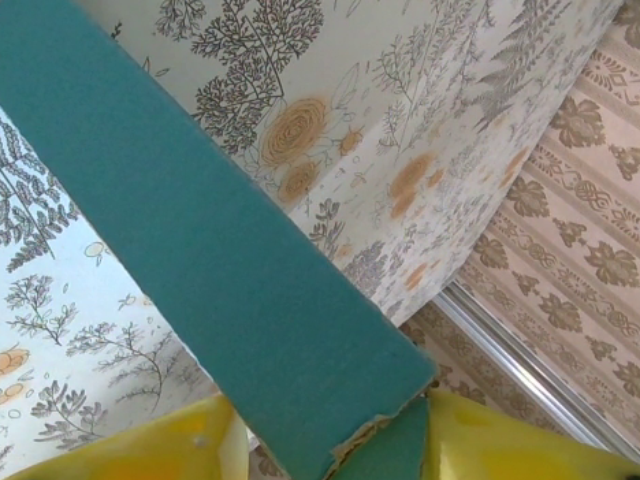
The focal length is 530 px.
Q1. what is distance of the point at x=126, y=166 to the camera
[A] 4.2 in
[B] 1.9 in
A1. A

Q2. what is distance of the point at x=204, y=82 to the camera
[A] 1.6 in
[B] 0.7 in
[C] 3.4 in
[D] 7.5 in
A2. D

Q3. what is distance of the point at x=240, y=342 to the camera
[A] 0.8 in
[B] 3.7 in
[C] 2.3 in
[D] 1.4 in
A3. B

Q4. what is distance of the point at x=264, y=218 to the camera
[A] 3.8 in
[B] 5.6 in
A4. A

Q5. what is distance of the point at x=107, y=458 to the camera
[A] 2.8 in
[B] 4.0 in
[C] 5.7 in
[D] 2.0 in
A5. A

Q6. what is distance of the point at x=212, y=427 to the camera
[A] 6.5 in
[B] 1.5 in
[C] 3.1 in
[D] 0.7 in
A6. C

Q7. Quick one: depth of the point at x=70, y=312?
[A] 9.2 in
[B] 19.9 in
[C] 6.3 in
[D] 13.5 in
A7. A

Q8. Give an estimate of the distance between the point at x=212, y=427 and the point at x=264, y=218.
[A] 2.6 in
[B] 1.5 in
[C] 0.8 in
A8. B

